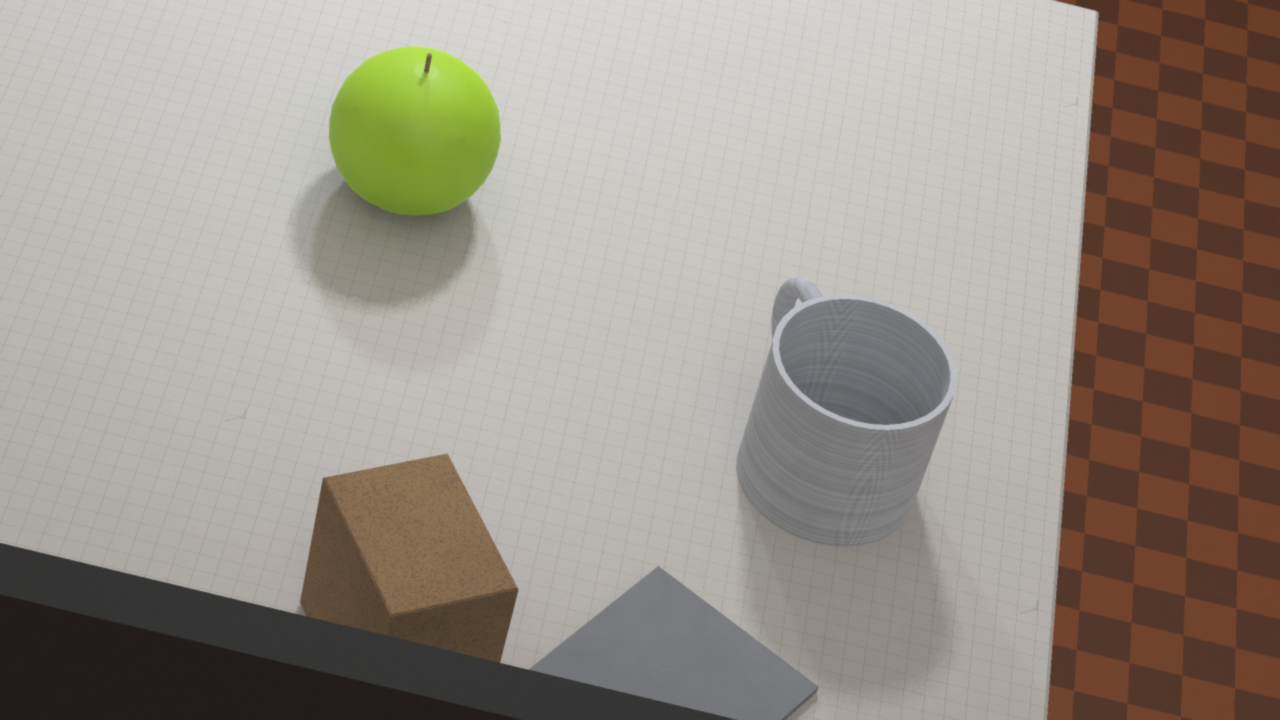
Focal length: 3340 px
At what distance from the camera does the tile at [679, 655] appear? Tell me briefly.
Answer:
The tile at [679, 655] is at a depth of 1.46 m.
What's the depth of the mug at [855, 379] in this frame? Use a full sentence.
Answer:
The distance from the camera to the mug at [855, 379] is 1.57 m.
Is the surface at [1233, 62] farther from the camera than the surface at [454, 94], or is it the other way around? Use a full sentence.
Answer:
Comparing how far the surface at [1233, 62] and the surface at [454, 94] are from the camera, the farther is the surface at [1233, 62].
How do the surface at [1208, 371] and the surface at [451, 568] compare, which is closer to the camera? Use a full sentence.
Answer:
For the surface at [1208, 371] versus the surface at [451, 568], closer to the camera is the surface at [451, 568].
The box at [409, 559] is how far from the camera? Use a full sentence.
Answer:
By my estimate, the box at [409, 559] is 1.37 m from the camera.
